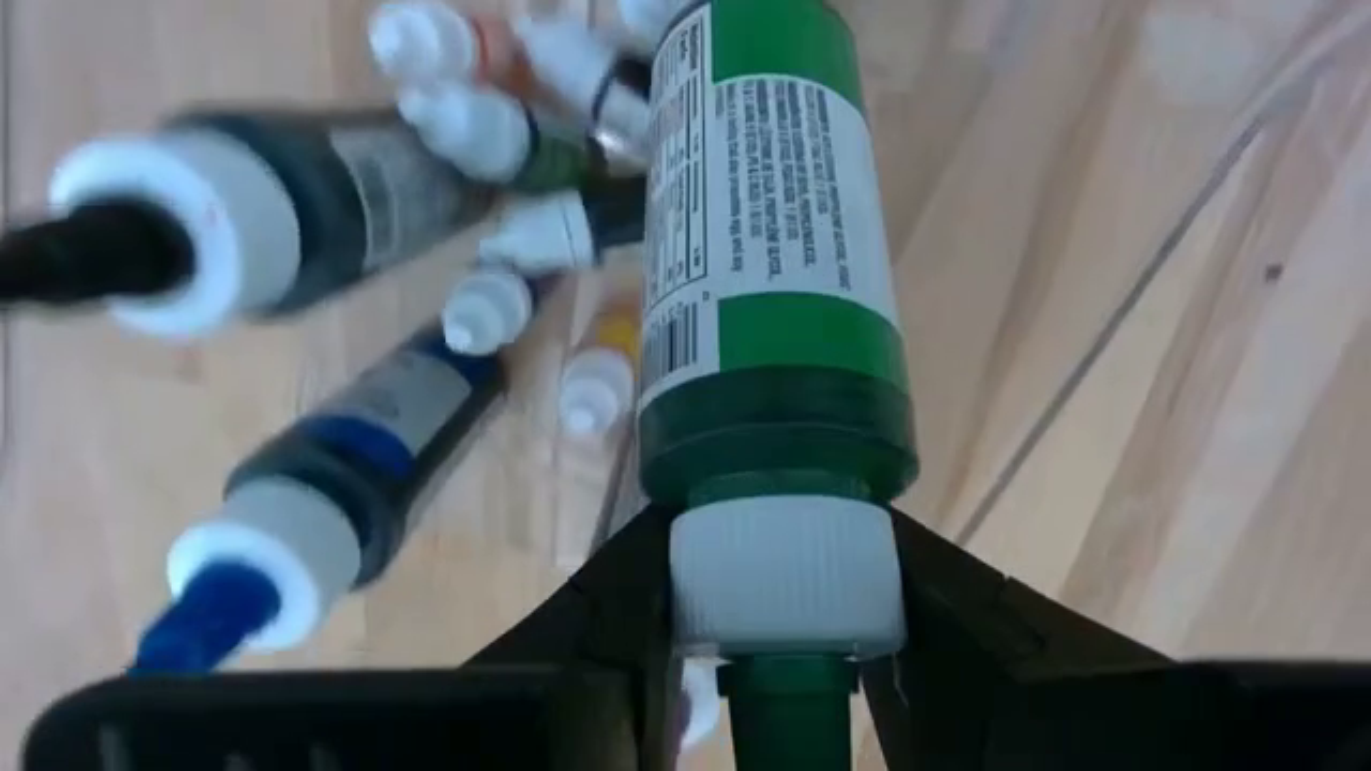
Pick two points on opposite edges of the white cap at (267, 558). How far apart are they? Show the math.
Actual size ≈ 2.6 cm
Endpoints: (214, 516), (329, 608)
Apparent size = √((329 - 214)² + (608 - 516)²) = 147 px
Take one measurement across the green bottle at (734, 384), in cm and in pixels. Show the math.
Actual size ≈ 3.2 cm
Endpoints: (642, 387), (904, 381)
Apparent size = √((904 - 642)² + (387 - 381)²) = 262 px
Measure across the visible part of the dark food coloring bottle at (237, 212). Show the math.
Actual size ≈ 3.1 cm
Endpoints: (213, 112), (262, 316)
Apparent size = √((262 - 213)² + (316 - 112)²) = 210 px
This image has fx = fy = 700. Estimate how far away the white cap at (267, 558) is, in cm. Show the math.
Distance from the camera = focal length · actual size / apparent size = 700 · 2.6 / 147 = 12.4 cm
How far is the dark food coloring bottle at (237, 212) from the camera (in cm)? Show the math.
Distance from the camera = focal length · actual size / apparent size = 700 · 3.1 / 210 = 10.3 cm
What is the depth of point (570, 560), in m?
0.236
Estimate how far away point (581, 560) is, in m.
0.236
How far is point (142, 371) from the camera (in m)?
0.214
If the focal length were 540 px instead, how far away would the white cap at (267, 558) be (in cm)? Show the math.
Distance from the camera = focal length · actual size / apparent size = 540 · 2.6 / 147 = 9.6 cm
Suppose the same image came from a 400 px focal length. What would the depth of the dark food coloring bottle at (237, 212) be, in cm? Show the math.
Distance from the camera = focal length · actual size / apparent size = 400 · 3.1 / 210 = 5.9 cm
